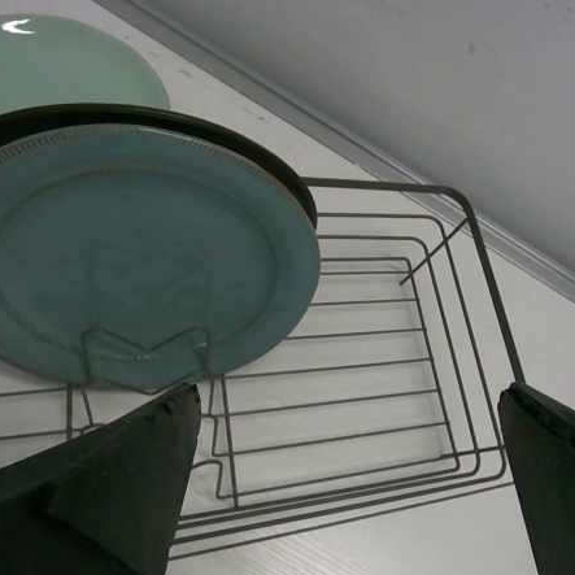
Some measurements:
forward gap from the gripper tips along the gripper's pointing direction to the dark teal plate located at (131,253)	15 cm.
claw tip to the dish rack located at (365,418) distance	31 cm.
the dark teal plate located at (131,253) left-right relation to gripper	Left.
